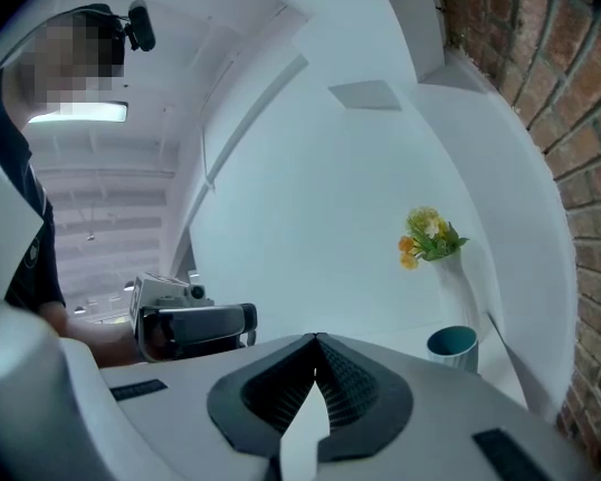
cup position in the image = (452, 345)
